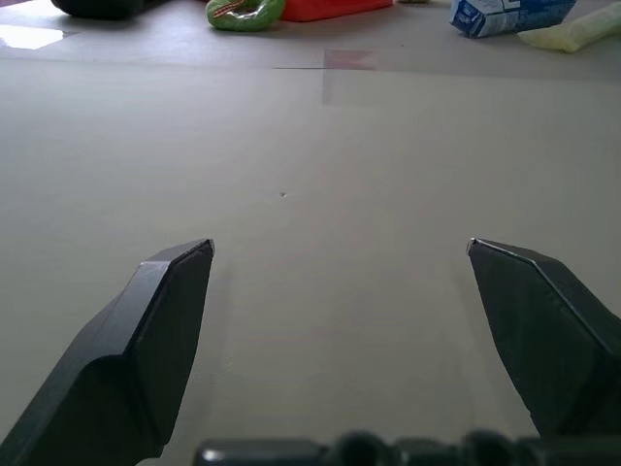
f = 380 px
Estimate how far from the lens point <397, 356> is.
~10.4cm.
So how far is point <574, 345> from point <267, 242>?
~9.9cm.
What's the distance to point <267, 242> from the camera position?
~14.0cm.
